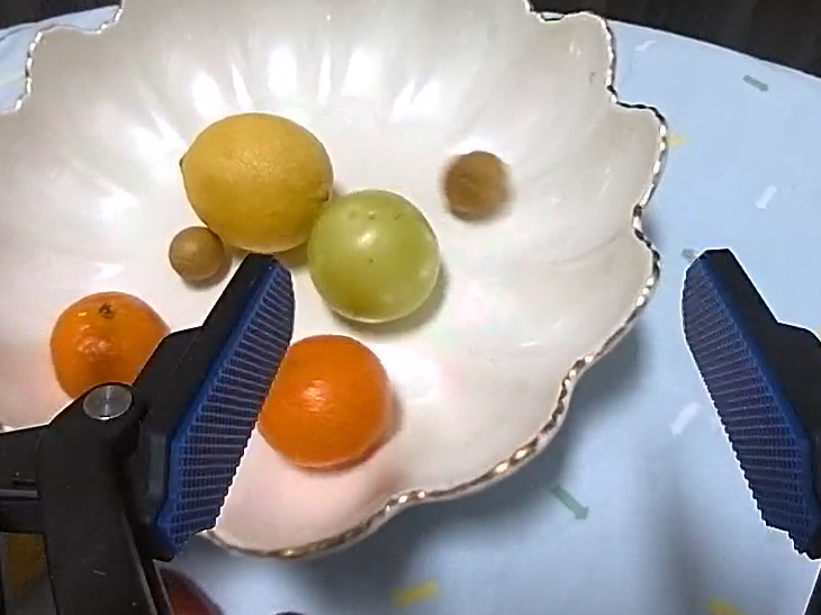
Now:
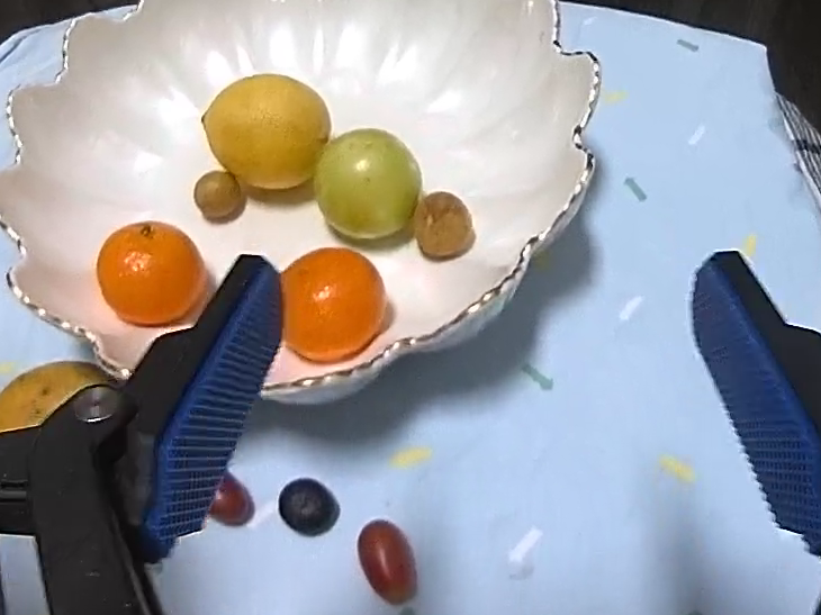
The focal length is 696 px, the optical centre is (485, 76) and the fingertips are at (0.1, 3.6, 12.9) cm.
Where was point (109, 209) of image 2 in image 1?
[72, 261]
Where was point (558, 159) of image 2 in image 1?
[610, 241]
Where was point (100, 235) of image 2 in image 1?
[57, 302]
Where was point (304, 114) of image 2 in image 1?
[298, 169]
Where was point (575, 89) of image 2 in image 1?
[634, 152]
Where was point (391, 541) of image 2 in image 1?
out of view
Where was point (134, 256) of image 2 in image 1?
[89, 343]
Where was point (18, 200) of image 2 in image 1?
out of view
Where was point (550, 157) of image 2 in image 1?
[599, 237]
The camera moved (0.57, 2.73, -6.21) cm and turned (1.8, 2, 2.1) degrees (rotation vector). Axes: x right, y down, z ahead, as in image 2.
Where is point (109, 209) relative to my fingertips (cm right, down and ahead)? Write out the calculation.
Same point in image 1: (72, 261)
Lens distortion: too large to triangulate
Estimated depth ≈ 30.8 cm
Right of the camera ≈ -18.9 cm
Down from the camera ≈ 6.7 cm
From the fingertips = (right, down, depth) - fingertips = (-18.9, 6.7, 30.8) - (0.1, 3.6, 12.9) = (-19.0, 3.1, 17.9) cm
Would the fingertips close on that exact spot? no
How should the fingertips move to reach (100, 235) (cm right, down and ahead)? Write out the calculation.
Same point in image 1: (57, 302)
Lens distortion: too large to triangulate
Estimated depth ≈ 29.0 cm
Right of the camera ≈ -18.4 cm
Down from the camera ≈ 7.6 cm
From the fingertips = (right, down, depth) - fingertips = (-18.4, 7.6, 29.0) - (0.1, 3.6, 12.9) = (-18.5, 4.0, 16.1) cm
Would the fingertips close on that exact spot? no
